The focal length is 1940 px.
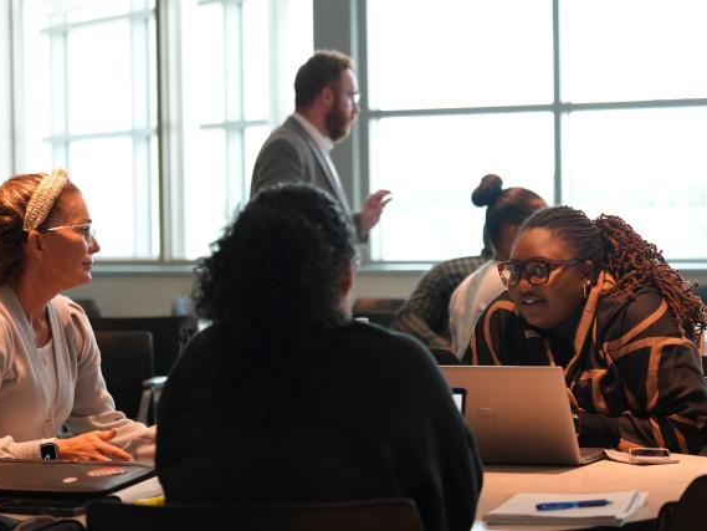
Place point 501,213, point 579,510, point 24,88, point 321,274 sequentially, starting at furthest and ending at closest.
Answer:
point 24,88, point 501,213, point 579,510, point 321,274

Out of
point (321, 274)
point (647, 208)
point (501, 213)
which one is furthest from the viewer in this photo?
point (647, 208)

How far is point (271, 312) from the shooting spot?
2.57 m

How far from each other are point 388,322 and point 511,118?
420cm

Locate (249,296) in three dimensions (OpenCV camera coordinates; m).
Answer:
(-0.14, 0.04, 2.58)

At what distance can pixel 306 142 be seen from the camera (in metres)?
7.68

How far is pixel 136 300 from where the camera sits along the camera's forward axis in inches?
535

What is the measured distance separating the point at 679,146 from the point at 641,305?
7.88 metres

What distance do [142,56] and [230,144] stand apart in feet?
3.15

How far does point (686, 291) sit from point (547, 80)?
26.1 ft

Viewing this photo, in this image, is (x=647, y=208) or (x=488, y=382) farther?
(x=647, y=208)

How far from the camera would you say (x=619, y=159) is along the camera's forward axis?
12178mm

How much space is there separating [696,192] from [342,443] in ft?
31.9

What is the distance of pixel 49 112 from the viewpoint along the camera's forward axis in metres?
14.5

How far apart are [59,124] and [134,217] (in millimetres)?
1058

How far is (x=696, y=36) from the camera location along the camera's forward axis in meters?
11.9

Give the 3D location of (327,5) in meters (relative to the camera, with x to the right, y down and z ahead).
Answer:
(-0.17, -1.69, 12.64)

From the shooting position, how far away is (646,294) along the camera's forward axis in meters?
4.33

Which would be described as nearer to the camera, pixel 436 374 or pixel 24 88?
pixel 436 374

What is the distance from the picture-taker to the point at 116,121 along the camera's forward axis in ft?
45.7

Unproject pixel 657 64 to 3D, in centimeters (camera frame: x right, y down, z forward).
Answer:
(187, -124, 1195)

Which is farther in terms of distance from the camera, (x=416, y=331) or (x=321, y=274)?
(x=416, y=331)

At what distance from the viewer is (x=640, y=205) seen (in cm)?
1217
